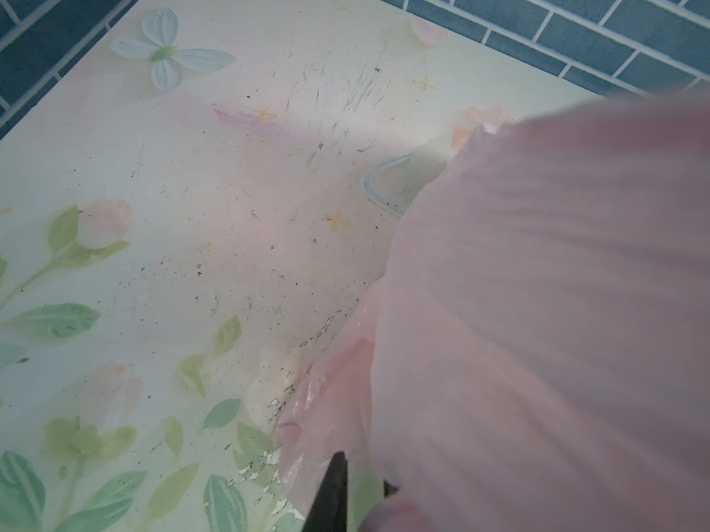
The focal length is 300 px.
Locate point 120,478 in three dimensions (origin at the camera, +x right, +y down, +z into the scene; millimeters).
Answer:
(-155, 131, 193)

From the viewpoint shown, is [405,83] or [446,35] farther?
[446,35]

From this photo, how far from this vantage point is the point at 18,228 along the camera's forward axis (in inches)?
9.71

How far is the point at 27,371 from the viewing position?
209 millimetres

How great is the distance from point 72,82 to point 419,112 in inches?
13.81

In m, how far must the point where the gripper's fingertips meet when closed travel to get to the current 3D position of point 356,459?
0.13

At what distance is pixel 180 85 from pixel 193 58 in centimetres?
4.0

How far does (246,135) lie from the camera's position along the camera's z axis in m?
0.31

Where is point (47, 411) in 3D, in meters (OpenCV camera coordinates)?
(-0.208, 0.092, 0.202)

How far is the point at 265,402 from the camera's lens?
22.1 centimetres

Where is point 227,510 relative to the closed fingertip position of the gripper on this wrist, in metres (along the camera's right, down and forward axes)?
(-0.088, 0.097, 0.103)

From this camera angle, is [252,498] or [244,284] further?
[244,284]

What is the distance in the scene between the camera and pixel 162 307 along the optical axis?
23.8cm

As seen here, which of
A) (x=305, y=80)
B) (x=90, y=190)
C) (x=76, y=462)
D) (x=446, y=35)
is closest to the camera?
(x=76, y=462)

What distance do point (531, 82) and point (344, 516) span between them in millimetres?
512

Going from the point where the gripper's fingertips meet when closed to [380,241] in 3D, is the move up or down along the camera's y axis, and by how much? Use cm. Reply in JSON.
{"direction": "up", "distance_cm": 7.8}

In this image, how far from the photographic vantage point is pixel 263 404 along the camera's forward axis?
22.0 centimetres

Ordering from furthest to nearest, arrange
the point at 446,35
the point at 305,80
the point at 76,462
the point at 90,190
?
the point at 446,35 → the point at 305,80 → the point at 90,190 → the point at 76,462

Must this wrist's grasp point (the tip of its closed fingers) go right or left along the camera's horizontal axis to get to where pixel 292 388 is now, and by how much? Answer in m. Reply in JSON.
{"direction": "left", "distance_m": 0.050}

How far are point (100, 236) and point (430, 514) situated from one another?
310 mm

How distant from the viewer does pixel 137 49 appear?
335 mm

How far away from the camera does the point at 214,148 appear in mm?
302

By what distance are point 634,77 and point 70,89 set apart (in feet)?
2.22

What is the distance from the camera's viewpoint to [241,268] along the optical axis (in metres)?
0.26

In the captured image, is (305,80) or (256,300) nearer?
(256,300)

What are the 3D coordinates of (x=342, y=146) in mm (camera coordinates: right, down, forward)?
(-13, -117, 326)

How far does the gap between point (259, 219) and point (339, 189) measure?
0.271 feet
